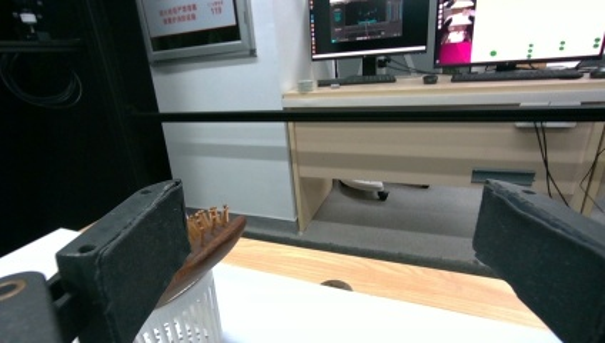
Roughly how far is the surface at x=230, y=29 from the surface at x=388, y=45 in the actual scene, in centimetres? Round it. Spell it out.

seventy-seven centimetres

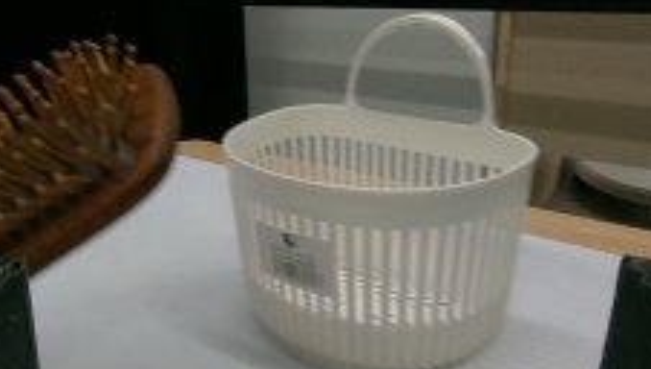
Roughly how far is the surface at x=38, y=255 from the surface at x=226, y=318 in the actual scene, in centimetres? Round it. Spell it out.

nineteen centimetres

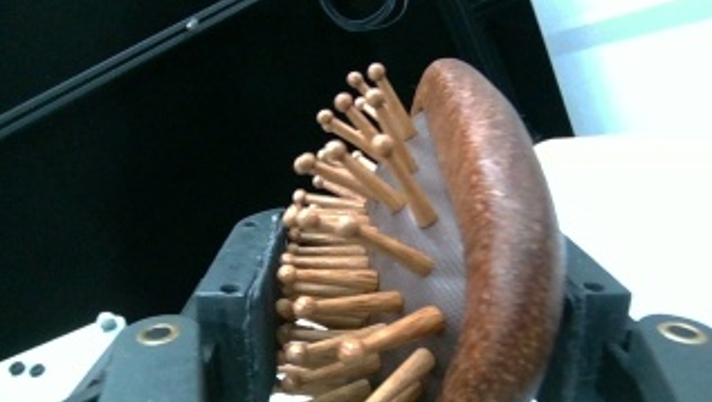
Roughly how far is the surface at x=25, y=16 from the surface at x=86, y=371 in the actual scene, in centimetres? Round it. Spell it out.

one hundred twenty centimetres

